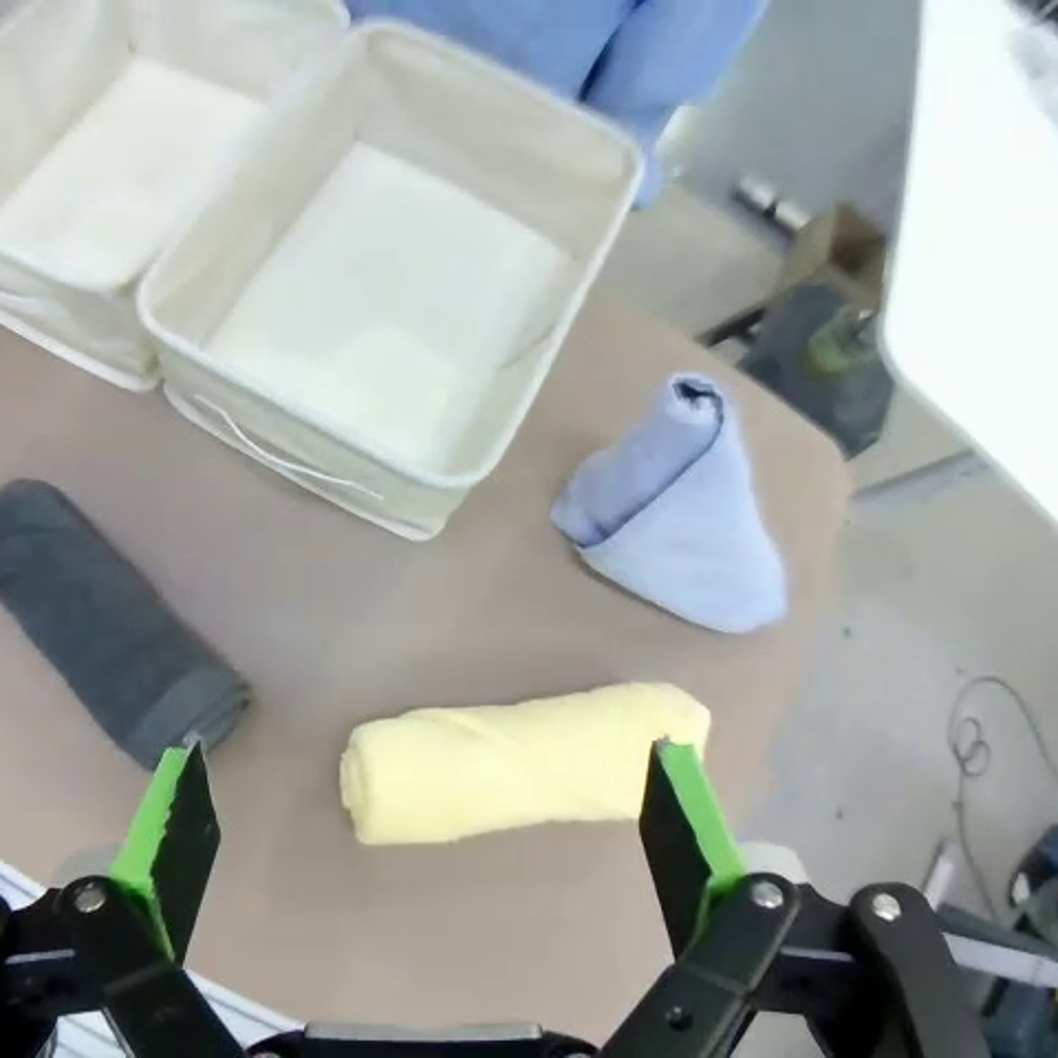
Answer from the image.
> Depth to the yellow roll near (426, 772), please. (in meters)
~0.450 meters
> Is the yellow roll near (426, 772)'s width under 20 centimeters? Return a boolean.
true
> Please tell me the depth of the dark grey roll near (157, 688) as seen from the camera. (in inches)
~17.0 inches
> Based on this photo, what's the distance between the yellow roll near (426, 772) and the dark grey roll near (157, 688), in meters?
~0.161 meters
